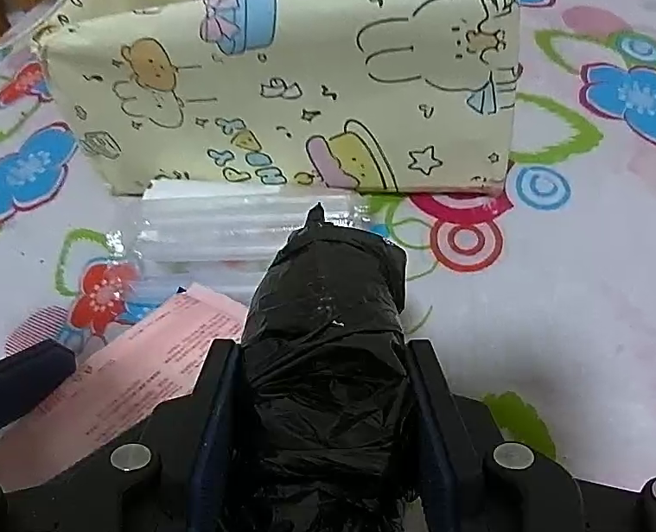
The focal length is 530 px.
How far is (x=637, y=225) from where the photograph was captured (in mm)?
202

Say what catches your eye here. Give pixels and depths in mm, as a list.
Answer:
- black plastic roll [316, 459]: 92 mm

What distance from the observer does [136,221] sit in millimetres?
246

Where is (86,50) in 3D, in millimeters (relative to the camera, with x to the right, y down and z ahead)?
(-94, -83, 180)

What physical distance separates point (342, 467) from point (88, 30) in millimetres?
178

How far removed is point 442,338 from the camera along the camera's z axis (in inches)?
7.30

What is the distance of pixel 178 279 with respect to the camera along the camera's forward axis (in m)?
0.219

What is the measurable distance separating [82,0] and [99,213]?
10.8cm

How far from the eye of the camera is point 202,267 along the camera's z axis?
221mm

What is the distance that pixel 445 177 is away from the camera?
21.4cm

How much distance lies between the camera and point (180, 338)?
0.153 meters

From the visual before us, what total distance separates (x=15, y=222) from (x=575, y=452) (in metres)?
0.290

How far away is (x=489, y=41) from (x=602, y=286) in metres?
0.102

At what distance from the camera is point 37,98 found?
1.174 feet

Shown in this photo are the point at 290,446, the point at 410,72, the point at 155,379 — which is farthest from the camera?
the point at 410,72

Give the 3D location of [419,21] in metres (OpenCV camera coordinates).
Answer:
(0.031, -0.080, 0.161)

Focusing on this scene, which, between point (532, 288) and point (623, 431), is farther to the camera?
point (532, 288)

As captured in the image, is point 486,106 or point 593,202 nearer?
point 486,106
